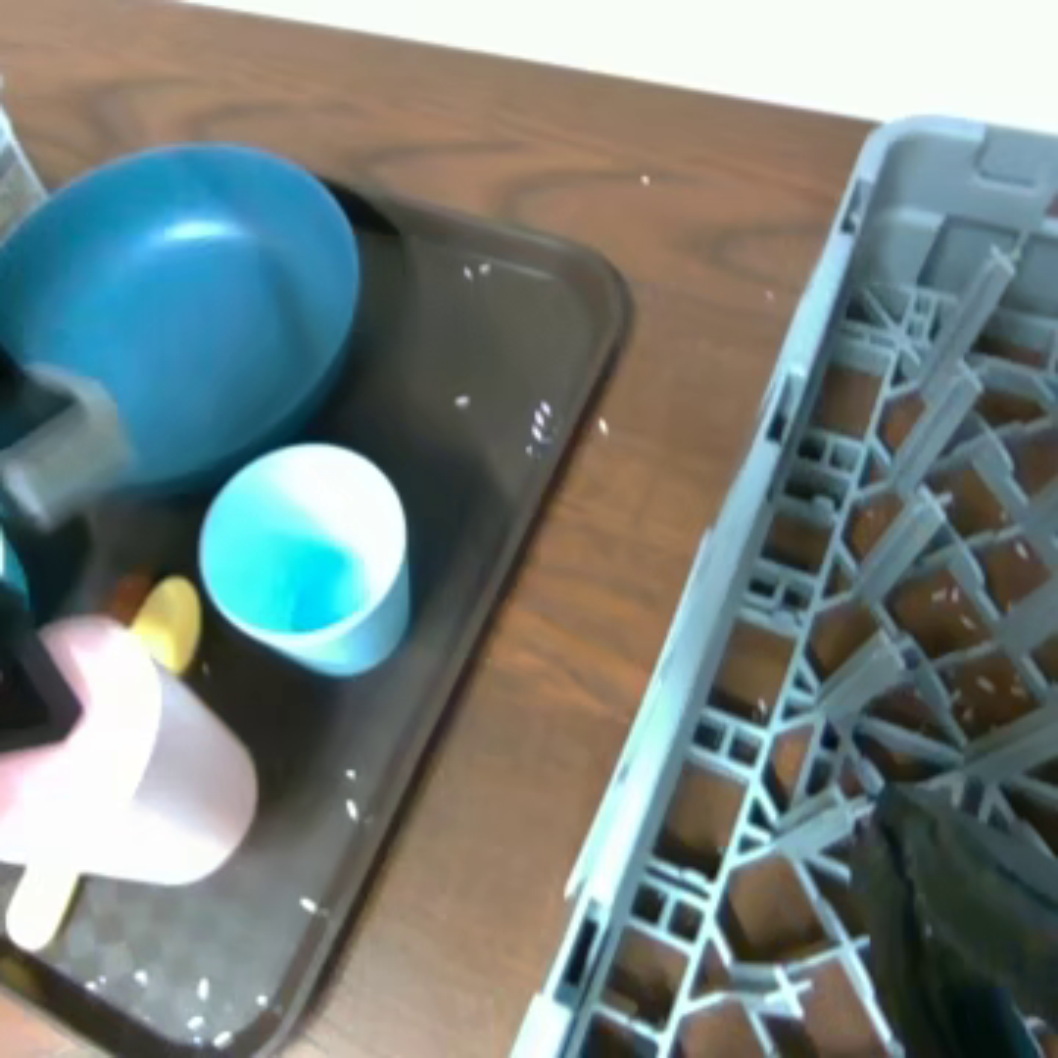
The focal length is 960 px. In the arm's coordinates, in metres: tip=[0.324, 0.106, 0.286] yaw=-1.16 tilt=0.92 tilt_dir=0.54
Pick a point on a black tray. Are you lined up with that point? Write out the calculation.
Black tray: pixel (174, 971)
Spot straight below the gripper: (527, 983)
Gap right in the picture ≈ -0.136 m
Gap up in the picture ≈ 0.004 m
Picture right, in the arm's axes = (cos(yaw), sin(yaw)) = (cos(-1.16), sin(-1.16)) = (0.399, -0.917)
Picture up, in the arm's axes = (-sin(yaw), cos(yaw)) = (0.917, 0.399)
Move = gap right * picture right + gap up * picture up = -0.136 * (0.399, -0.917) + 0.004 * (0.917, 0.399) = (-0.051, 0.126) m
Target = tip + move = (0.324, 0.106) + (-0.051, 0.126) = (0.273, 0.232) m
Distance to move = sqrt((-0.051)^2 + 0.126^2) = 0.136 m
Lined up (within 0.02 m)? 0.136 >= 0.02, so no
